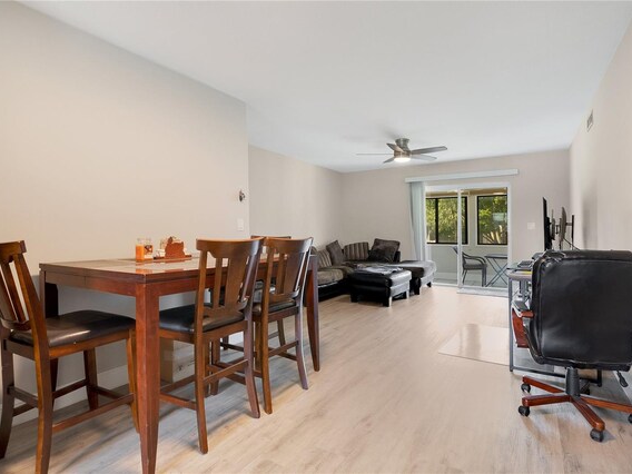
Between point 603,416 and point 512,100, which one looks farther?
point 512,100

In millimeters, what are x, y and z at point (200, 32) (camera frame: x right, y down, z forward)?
(-745, -1330, 2362)

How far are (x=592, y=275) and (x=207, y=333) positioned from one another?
1.98 meters

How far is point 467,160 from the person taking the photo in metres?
6.48

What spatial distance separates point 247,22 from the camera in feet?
7.32

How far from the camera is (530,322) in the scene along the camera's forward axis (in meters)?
1.96

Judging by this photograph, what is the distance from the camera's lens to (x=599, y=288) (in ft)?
5.73

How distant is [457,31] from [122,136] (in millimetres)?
2401

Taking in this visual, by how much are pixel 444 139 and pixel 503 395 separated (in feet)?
12.1

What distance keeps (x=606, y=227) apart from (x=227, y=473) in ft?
10.3

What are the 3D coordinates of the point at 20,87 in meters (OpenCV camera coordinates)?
(-1.68, -0.86, 2.12)

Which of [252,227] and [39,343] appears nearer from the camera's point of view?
[39,343]

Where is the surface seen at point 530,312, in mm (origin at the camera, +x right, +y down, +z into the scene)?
(1194, 417, 1934)

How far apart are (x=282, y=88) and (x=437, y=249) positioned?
207 inches

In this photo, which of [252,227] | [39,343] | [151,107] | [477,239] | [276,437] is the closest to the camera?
[39,343]

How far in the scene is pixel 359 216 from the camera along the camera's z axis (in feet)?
25.4

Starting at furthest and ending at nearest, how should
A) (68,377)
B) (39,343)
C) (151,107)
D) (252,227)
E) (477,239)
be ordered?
(477,239) > (252,227) > (151,107) > (68,377) > (39,343)

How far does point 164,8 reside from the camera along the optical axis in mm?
2116

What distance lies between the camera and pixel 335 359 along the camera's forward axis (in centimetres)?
300

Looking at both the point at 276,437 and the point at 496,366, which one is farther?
the point at 496,366

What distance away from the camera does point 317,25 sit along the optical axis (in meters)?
2.24

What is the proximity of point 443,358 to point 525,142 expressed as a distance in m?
3.92

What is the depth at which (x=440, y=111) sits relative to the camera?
3.84 m
